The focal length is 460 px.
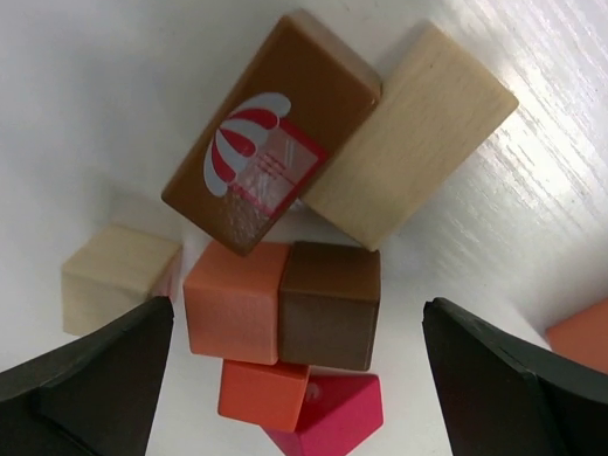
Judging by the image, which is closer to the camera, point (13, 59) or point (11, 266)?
point (13, 59)

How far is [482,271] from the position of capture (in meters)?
0.158

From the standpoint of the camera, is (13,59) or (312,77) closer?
(312,77)

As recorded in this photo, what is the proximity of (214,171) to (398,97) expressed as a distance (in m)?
0.052

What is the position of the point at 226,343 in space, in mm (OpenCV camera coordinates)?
(-25, 37, 147)

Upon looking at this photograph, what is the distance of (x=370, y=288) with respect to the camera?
13.8 cm

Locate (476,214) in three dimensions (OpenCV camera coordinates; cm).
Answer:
(5.6, -0.4, 14.8)

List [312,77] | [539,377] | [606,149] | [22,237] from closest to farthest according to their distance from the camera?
[539,377] → [312,77] → [606,149] → [22,237]

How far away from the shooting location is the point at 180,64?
138mm

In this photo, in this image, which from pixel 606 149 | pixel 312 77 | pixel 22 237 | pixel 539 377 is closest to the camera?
pixel 539 377

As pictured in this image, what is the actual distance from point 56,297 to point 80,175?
6.0 cm

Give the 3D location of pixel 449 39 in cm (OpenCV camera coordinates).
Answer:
(3.6, -4.7, 11.4)

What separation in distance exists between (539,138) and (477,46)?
0.033 metres

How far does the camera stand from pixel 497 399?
9.3 centimetres

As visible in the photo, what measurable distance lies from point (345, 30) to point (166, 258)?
0.093 metres

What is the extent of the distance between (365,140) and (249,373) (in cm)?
8.6

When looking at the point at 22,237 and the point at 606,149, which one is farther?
the point at 22,237

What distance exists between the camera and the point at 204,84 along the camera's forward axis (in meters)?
0.140

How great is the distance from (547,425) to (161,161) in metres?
0.130

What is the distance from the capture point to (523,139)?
0.444 feet

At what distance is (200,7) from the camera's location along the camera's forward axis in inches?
5.10

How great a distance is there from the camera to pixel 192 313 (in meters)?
0.144

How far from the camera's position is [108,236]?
16.1 cm
